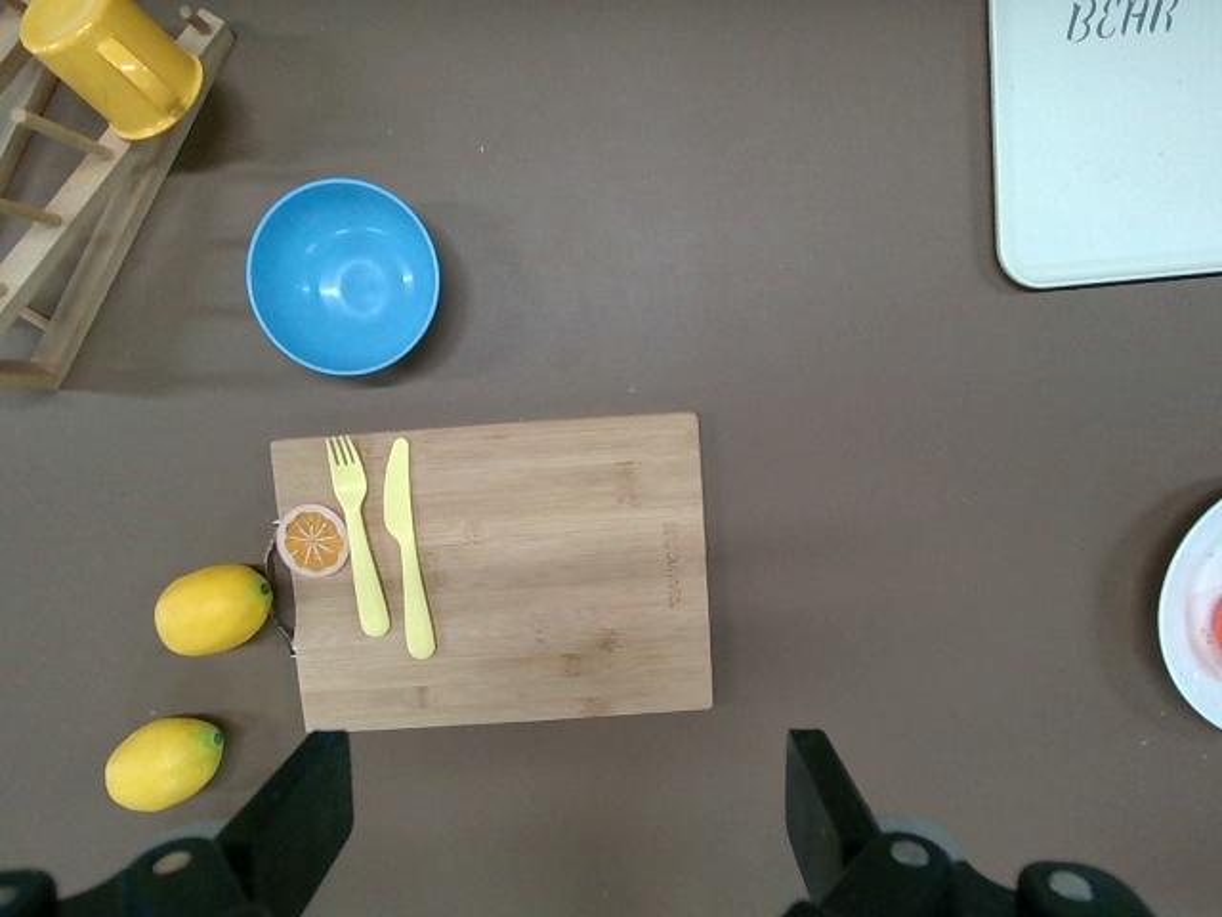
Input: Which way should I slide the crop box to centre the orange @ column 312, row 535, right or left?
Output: left
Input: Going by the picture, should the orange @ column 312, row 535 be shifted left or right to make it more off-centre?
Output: left
